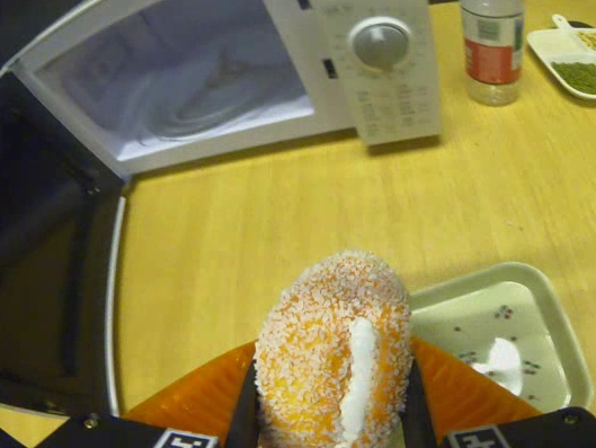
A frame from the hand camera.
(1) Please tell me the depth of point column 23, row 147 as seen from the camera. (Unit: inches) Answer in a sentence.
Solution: Seen from the camera, point column 23, row 147 lies at a depth of 11.3 in.
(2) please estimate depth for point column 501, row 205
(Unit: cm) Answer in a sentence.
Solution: In camera coordinates, point column 501, row 205 has a depth of 26.7 cm.
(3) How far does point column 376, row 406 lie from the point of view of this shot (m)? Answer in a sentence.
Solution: Looking through the camera, point column 376, row 406 is about 0.101 m away.
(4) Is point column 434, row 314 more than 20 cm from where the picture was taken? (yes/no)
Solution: yes
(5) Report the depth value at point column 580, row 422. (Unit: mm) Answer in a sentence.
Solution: From where the picture was taken, point column 580, row 422 is about 56 mm away.
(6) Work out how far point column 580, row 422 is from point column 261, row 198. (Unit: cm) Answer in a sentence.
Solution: In the real scene, point column 580, row 422 and point column 261, row 198 are separated by 33.7 cm, point to point.
